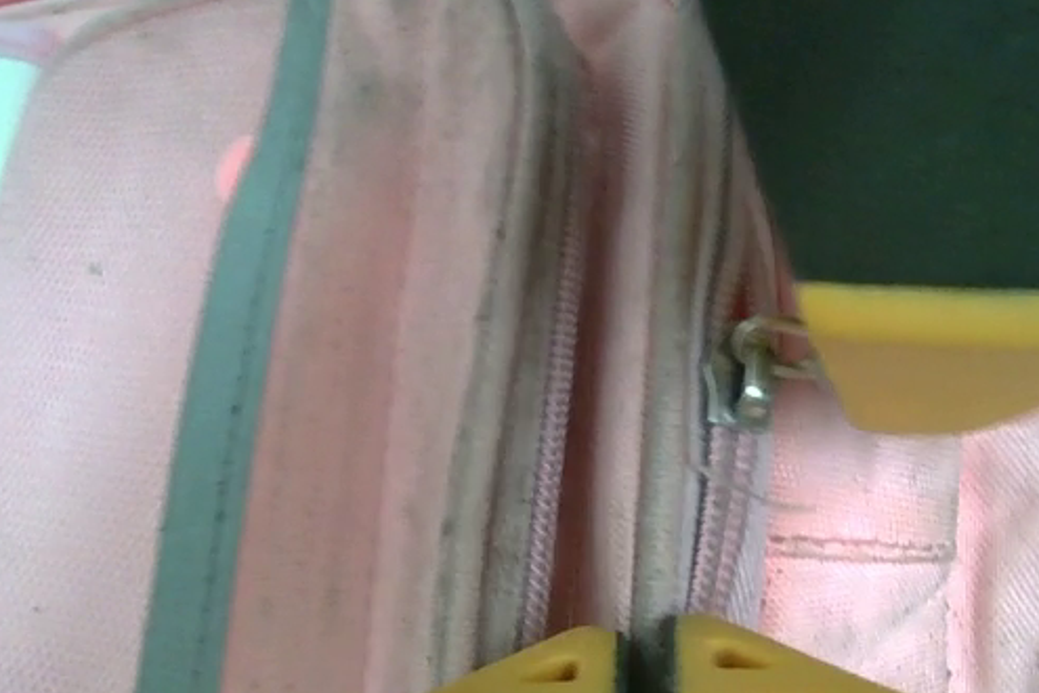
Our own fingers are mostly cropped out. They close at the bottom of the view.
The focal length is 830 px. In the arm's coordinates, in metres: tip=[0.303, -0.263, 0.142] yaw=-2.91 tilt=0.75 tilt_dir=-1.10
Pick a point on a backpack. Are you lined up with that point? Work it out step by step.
Backpack: pixel (389, 280)
Spot straight below the gripper: (655, 666)
Gap right in the picture ≈ -0.038 m
Gap up in the picture ≈ 0.051 m
Picture right, in the arm's axes = (cos(yaw), sin(yaw)) = (cos(-2.91), sin(-2.91)) = (-0.973, -0.230)
Picture up, in the arm's axes = (-sin(yaw), cos(yaw)) = (0.230, -0.973)
Move = gap right × picture right + gap up × picture up = -0.038 × (-0.973, -0.230) + 0.051 × (0.230, -0.973) = (0.049, -0.041) m
Target = tip + move = (0.303, -0.263) + (0.049, -0.041) = (0.352, -0.304) m
Length of the move = √(0.049² + (-0.041)²) = 0.064 m
Lined up (within 0.02 m)? 0.064 ≥ 0.02, so no
